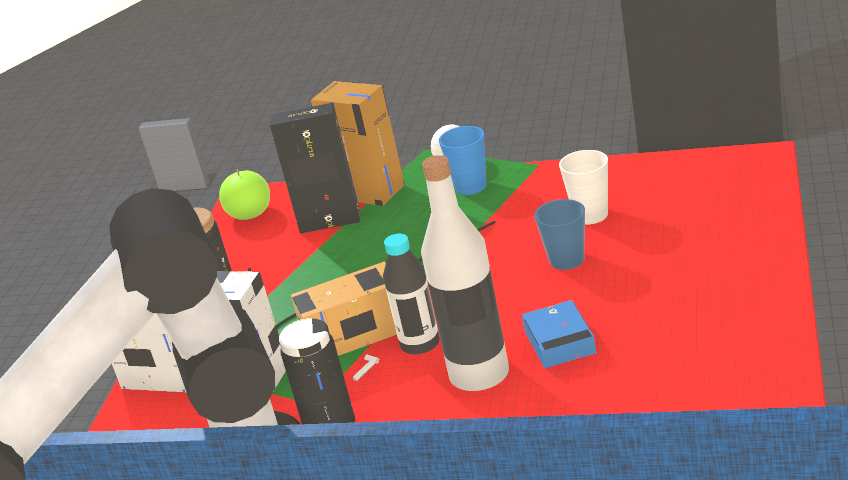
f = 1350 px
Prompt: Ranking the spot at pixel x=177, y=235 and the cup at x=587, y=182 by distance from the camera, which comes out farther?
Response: cup at x=587, y=182

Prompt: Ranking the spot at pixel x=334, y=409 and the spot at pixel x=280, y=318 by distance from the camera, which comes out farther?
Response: spot at pixel x=280, y=318

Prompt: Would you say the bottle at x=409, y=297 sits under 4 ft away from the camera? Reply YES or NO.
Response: NO.

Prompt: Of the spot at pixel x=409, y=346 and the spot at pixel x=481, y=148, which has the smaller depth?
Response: spot at pixel x=409, y=346

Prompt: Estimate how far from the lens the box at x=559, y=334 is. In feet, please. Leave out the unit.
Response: 5.5

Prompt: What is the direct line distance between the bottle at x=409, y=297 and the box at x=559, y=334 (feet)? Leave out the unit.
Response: 0.6

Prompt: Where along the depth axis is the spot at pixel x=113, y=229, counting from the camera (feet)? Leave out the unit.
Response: 4.7

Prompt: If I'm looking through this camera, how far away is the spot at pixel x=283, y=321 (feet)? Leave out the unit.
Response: 6.1

